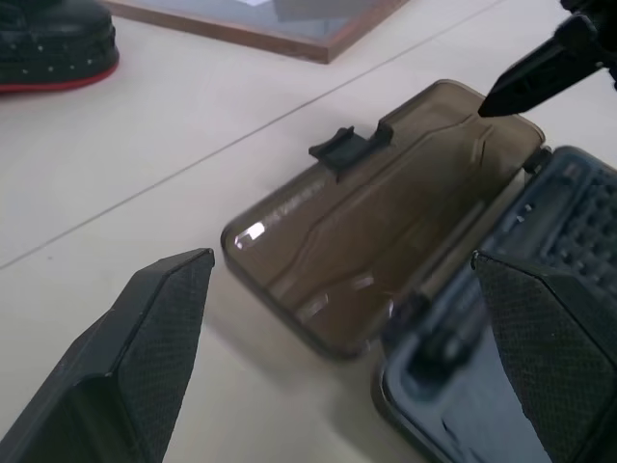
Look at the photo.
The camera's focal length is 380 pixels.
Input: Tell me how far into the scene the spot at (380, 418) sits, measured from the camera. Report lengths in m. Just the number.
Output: 0.152
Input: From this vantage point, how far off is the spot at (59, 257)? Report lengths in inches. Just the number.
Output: 8.3
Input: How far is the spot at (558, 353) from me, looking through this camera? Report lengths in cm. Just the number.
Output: 6.8
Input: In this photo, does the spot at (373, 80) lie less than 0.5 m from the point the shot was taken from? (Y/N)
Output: Y
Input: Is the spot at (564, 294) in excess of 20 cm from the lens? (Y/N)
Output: N
